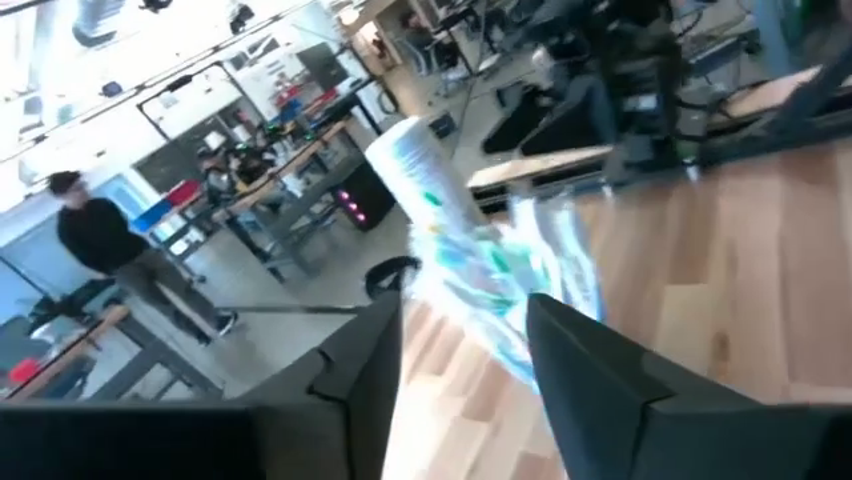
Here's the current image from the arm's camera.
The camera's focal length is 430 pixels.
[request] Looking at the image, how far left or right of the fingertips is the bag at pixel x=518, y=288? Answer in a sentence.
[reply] The lateral offset of the bag at pixel x=518, y=288 from the gripper fingertips is 5.4 centimeters right.
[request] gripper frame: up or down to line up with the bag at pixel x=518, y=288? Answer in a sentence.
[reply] In the gripper's own frame, the vertical direction toward the bag at pixel x=518, y=288 is down.
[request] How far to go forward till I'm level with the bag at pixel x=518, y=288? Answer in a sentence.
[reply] The along-axis distance from the fingertips to the bag at pixel x=518, y=288 works out to 18.8 centimeters.
